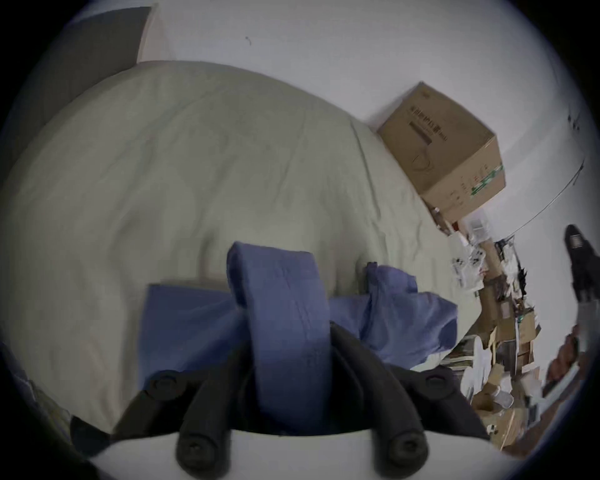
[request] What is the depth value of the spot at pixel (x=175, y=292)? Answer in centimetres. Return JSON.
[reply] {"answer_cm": 11.8}
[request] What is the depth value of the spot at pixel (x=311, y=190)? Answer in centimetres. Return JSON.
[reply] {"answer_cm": 27.2}
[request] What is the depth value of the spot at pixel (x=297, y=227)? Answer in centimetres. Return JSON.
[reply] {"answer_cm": 22.0}
